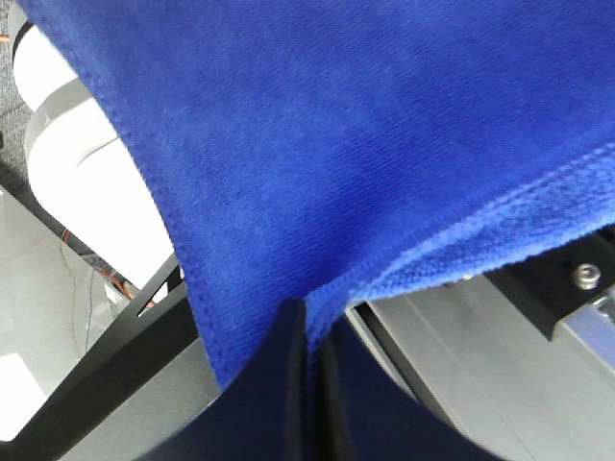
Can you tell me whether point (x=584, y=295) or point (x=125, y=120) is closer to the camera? Point (x=125, y=120).
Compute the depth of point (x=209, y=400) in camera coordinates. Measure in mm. 285 mm.
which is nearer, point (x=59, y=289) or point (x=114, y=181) Point (x=114, y=181).
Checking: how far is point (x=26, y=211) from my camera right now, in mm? 975 mm.
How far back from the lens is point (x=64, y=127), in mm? 359 mm.
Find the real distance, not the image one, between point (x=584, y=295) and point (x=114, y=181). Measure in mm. 345 mm.
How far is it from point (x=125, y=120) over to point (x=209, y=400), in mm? 192 mm.
